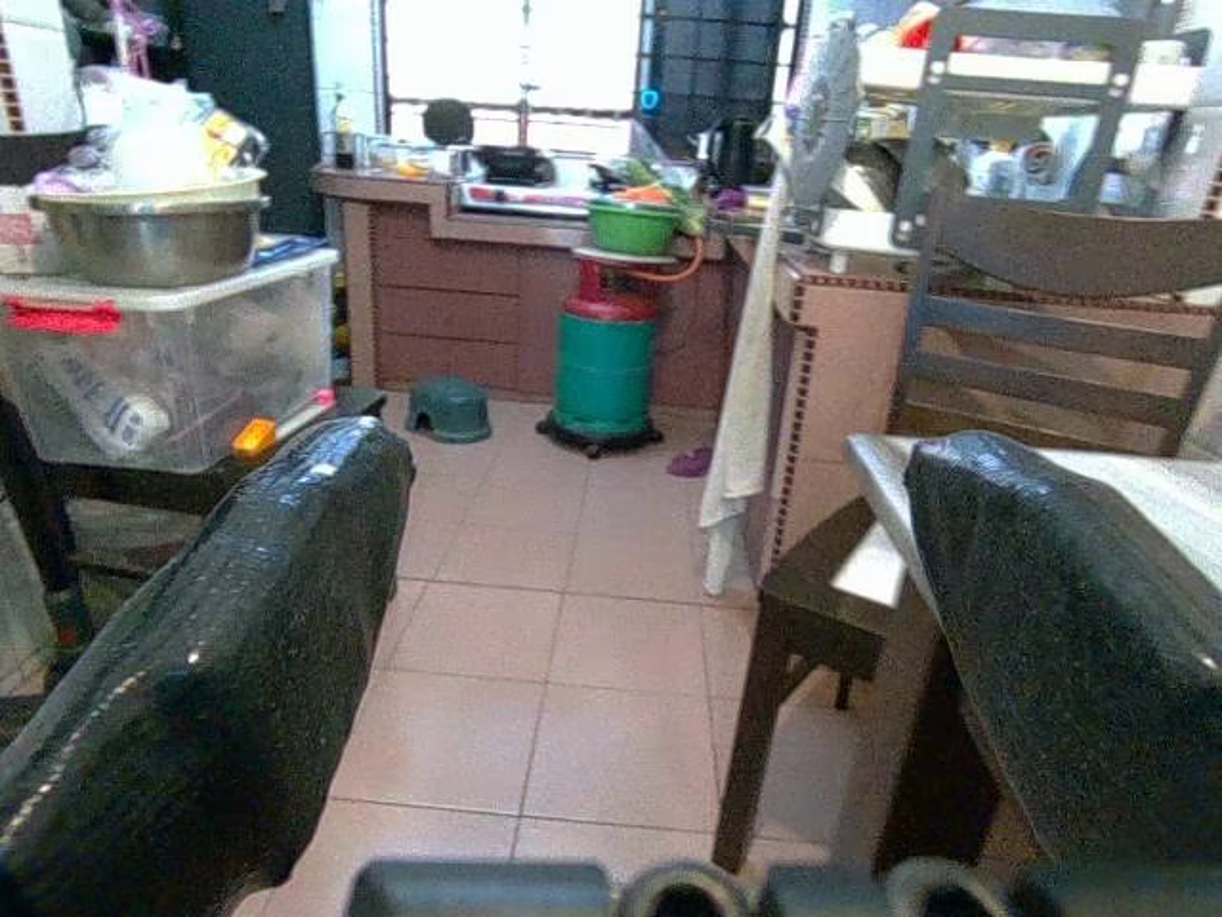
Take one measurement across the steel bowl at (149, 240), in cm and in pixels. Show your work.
Real size: about 10.1 cm
Endpoints: (149, 203), (149, 285)
Apparent size = 285 - 203 = 82 px
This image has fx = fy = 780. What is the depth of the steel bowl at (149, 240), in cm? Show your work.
Distance from the camera = focal length * real size / apparent size = 780 * 10.1 / 82 = 96.1 cm
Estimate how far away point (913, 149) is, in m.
1.046
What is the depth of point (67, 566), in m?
1.086
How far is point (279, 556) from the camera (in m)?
0.066
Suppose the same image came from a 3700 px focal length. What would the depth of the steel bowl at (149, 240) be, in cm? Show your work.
Distance from the camera = focal length * real size / apparent size = 3700 * 10.1 / 82 = 455.7 cm
